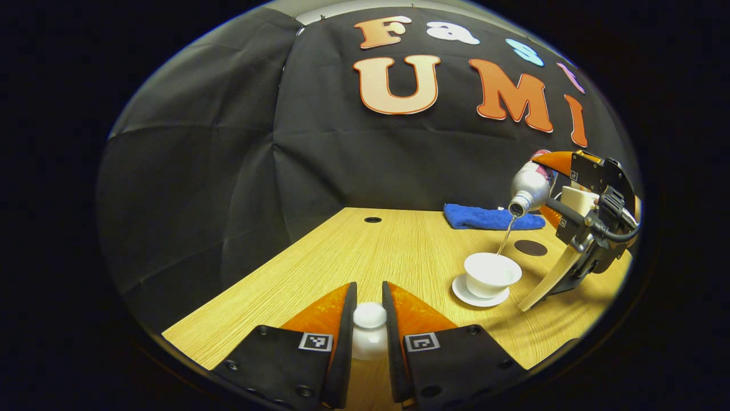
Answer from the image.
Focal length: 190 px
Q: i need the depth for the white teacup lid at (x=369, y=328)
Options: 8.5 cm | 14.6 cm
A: 8.5 cm
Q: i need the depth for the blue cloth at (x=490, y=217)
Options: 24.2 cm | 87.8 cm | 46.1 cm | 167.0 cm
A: 46.1 cm
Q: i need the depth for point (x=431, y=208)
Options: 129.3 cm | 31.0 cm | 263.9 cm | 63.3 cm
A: 63.3 cm
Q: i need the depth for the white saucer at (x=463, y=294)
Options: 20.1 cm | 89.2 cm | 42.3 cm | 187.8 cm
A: 20.1 cm
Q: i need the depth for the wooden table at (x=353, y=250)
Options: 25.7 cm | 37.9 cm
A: 37.9 cm
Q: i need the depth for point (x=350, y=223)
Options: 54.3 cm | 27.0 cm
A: 54.3 cm
